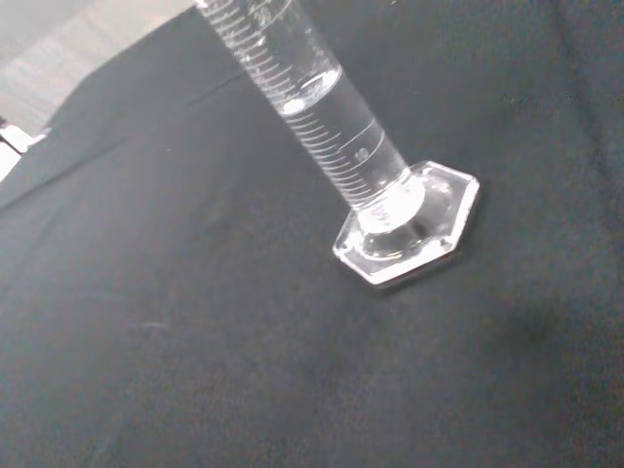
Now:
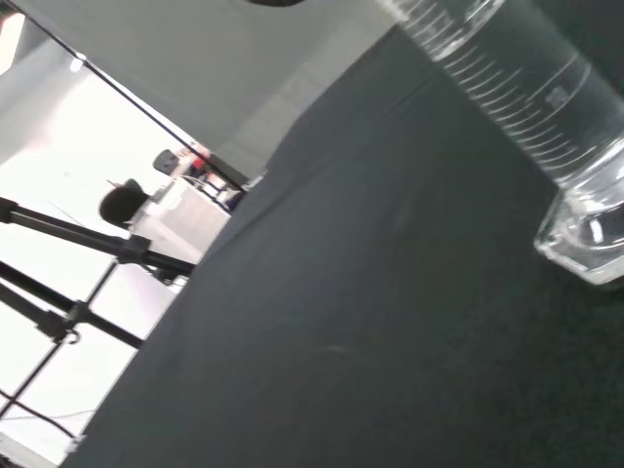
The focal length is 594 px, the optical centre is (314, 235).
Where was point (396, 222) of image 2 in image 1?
[211, 212]
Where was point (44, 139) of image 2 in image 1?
out of view
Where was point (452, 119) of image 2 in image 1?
[261, 123]
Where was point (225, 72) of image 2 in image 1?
out of view
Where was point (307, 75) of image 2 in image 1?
[89, 22]
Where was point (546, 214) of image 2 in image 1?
[341, 227]
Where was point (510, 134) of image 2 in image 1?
[327, 173]
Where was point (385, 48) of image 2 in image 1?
[188, 25]
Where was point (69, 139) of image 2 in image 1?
out of view
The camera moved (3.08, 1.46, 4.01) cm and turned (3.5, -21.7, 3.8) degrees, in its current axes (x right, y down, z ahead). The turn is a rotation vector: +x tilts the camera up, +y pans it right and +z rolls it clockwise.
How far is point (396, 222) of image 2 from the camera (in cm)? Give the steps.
Match in image 1: (211, 212)
Lens distortion: small
Without the rotation = (211, 212) rotated by (-3.5, 21.7, -3.8) degrees = (439, 248)
Shift in x = 439 − 396 = 43 px
Pixels from centre = 439 − 314 = 125 px
Depth = (focal length × move right − pixels from centre × move ahead) ÷ shift = (594 × 3.08 − 125 × 4.01) ÷ 43 = (1829.52 − 501.25) ÷ 43 = 1328.27 ÷ 43 = 30.9 cm
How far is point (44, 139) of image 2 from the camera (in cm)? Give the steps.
Match in image 1: out of view, so can't triangulate
Depth ≈ 626.6 cm
